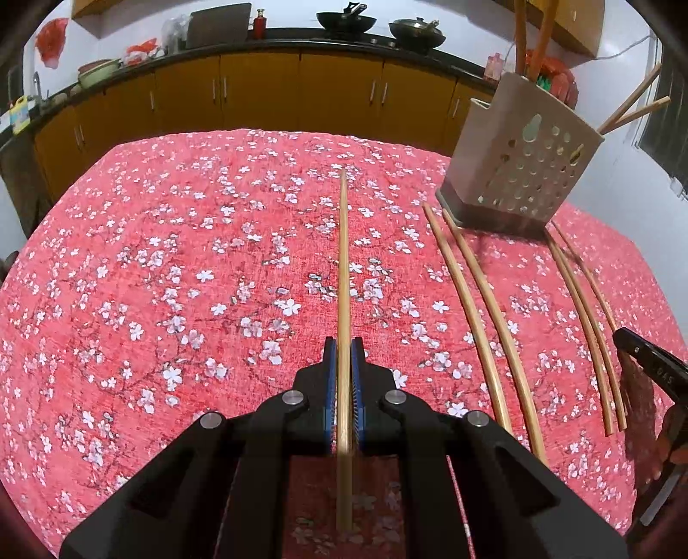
Find a long wooden chopstick. Give the pixel, then the depth in centimetres. Don't guess: give 'None' if it isn't shown.
Answer:
(343, 258), 16.6 centimeters
What is the distance between the camera and the point at (237, 323), in centimetres?
Answer:
approx. 13.1 centimeters
